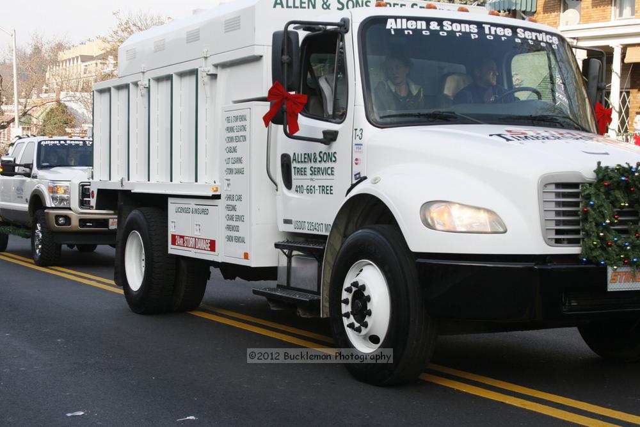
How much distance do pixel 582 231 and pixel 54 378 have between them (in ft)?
13.7

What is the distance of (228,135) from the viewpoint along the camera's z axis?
45.4 ft

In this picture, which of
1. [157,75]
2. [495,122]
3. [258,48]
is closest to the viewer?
[495,122]

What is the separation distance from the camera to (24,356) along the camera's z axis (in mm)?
12827

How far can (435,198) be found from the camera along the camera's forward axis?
31.6 ft

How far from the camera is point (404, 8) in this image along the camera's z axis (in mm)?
12051

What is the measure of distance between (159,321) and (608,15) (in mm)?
31184

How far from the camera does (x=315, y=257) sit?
39.8 feet

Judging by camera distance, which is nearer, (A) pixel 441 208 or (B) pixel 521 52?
(A) pixel 441 208

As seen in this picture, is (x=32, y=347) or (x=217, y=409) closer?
(x=217, y=409)

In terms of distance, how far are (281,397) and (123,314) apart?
681 centimetres

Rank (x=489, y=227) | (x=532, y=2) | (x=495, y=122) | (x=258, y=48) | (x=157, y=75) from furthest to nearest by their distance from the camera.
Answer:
(x=532, y=2), (x=157, y=75), (x=258, y=48), (x=495, y=122), (x=489, y=227)

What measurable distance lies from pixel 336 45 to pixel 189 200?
12.6ft

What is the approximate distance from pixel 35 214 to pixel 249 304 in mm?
9278

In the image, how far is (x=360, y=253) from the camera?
10585mm

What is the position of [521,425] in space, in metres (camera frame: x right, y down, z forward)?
(1.14, 1.20, 9.01)

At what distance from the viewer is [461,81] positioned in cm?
1143

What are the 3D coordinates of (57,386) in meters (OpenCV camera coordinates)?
(-1.81, 1.19, 10.93)

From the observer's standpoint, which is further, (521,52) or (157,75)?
(157,75)

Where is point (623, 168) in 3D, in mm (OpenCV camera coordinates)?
(1795, -265, 9391)

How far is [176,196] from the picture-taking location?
1565 centimetres

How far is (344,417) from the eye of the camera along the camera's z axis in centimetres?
934

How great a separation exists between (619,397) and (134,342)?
5.07 m
